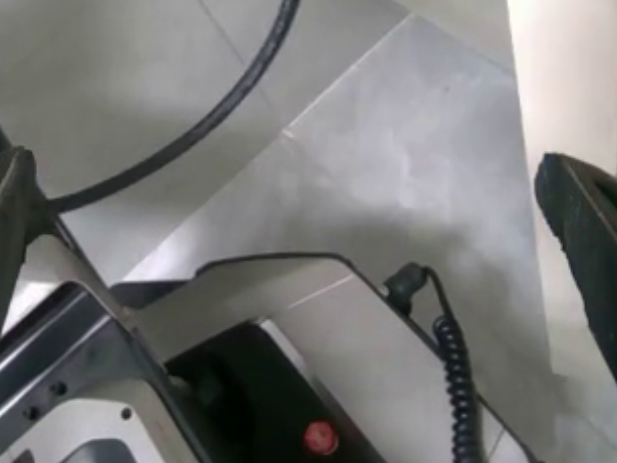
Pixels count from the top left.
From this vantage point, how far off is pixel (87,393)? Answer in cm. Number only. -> 43.1
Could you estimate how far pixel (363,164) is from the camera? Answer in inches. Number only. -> 35.7
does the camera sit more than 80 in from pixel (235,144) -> No.
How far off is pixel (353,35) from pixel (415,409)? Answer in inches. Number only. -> 21.6
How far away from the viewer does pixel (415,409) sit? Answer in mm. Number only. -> 596
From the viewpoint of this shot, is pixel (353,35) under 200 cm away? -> Yes.
